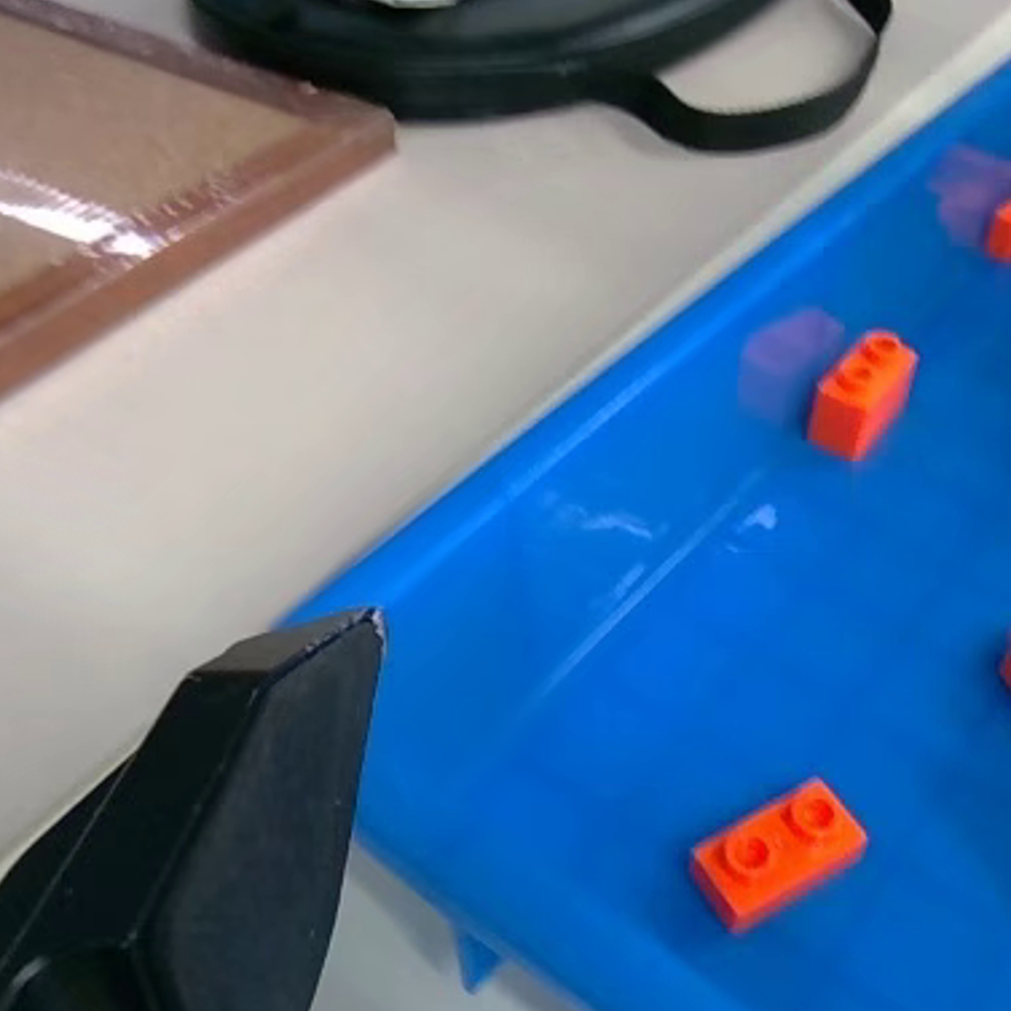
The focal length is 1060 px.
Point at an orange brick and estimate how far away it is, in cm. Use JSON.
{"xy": [768, 859], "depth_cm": 18.2}
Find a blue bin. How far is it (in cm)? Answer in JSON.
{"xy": [671, 615], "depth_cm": 23.2}
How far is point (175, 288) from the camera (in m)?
0.303
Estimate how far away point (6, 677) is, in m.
0.216
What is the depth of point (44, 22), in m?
0.377
